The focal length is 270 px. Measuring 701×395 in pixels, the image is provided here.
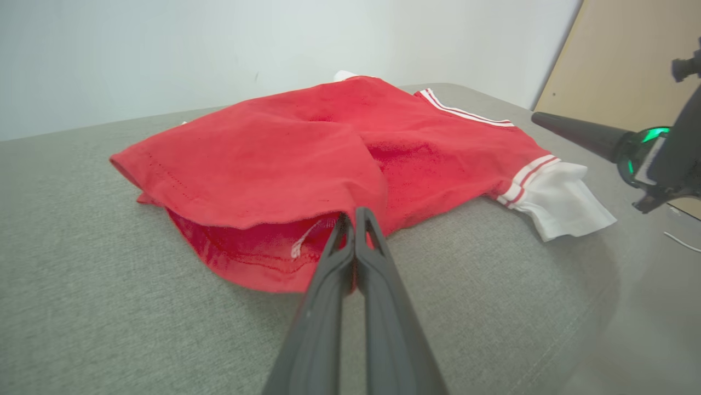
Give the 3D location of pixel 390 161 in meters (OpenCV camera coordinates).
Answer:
(0.039, -0.048, 0.266)

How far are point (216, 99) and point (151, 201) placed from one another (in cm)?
40.6

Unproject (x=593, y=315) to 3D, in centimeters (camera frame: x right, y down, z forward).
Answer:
(17.6, 7.7, 18.4)

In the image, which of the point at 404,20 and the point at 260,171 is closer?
the point at 260,171

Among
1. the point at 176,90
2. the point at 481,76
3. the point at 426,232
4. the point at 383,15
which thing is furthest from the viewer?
the point at 481,76

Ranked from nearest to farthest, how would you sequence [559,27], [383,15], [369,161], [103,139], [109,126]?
[369,161] → [103,139] → [109,126] → [383,15] → [559,27]

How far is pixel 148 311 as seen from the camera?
0.15m

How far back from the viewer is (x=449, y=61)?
822 millimetres

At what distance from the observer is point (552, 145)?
40.2 cm

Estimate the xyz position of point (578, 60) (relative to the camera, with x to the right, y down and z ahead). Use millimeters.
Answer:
(1067, -697, 1186)

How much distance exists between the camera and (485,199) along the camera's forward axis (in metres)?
0.26

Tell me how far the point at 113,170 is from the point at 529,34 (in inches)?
52.36

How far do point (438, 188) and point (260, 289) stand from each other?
179 mm

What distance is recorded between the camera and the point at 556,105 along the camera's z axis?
4.371ft

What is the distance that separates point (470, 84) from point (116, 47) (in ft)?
3.25

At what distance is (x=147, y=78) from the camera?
44.7 centimetres

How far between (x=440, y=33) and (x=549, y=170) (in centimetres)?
65.4

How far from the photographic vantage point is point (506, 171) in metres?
0.28

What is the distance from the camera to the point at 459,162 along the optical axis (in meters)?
0.27

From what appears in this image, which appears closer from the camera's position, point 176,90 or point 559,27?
point 176,90

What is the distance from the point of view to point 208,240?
173 millimetres

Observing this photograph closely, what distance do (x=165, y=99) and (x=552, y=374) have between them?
2.111ft

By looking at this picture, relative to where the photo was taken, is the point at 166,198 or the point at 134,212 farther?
the point at 134,212
